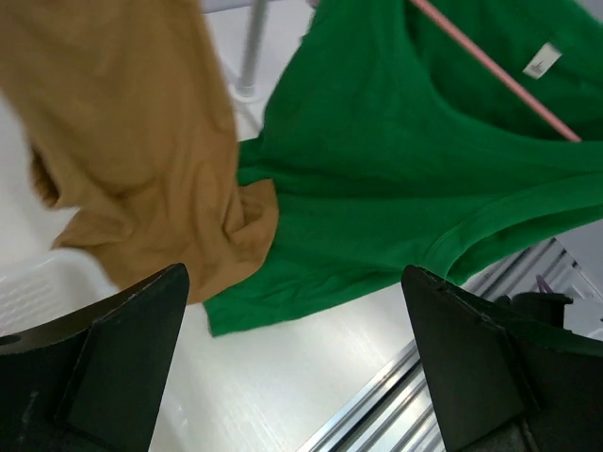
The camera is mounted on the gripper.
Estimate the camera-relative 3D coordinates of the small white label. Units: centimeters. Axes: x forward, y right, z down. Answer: (23.4, 15.8, -11.2)
